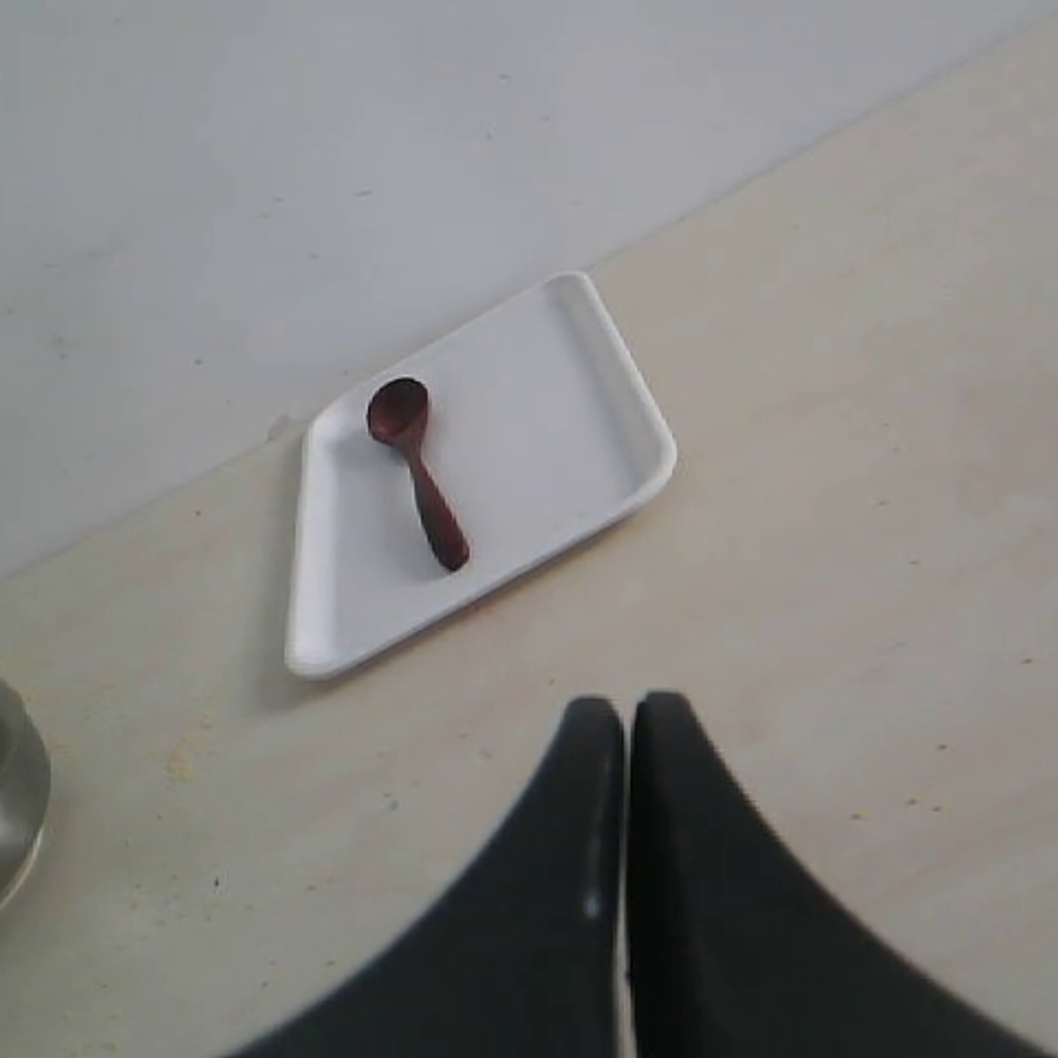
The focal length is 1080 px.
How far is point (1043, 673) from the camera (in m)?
0.32
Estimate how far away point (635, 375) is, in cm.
52.9
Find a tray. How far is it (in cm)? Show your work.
Pixel: (574, 397)
Edges: (294, 562), (636, 369)
Size in pixels = √((636 − 294)² + (562 − 369)²) = 393 px
Physical size ≈ 19.6 cm
Depth = focal length × physical size ÷ size in pixels = 1080 × 19.6 ÷ 393 = 53.9 cm
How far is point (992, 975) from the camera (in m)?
0.26
